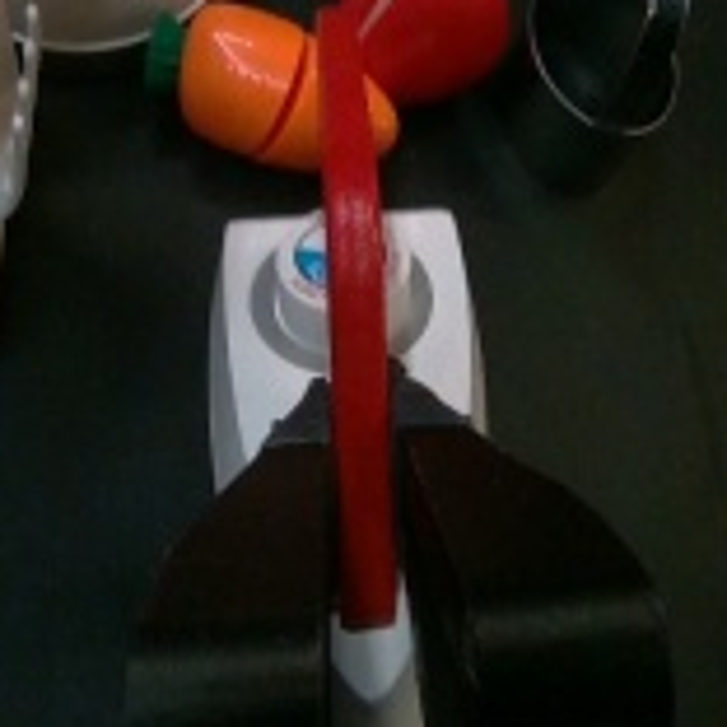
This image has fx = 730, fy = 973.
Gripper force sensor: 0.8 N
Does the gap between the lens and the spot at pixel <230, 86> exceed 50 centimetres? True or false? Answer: False.
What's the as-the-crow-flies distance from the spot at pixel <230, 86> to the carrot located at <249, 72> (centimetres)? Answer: 0.7 centimetres.
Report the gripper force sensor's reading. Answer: 0.8 N
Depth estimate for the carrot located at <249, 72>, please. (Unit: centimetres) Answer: 22.6 centimetres.
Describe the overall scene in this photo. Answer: A gripper with dark jaws is positioned around a red strip above a white device with a round knob, on a dark surface. Beyond it are a toy carrot, a shiny red object and a dark, rounded item with a shiny rim. Parts of pale objects show at the upper left.
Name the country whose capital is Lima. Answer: Peru
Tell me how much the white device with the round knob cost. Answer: Can't tell from the photo.
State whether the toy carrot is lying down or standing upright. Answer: The toy carrot is lying down on its side.
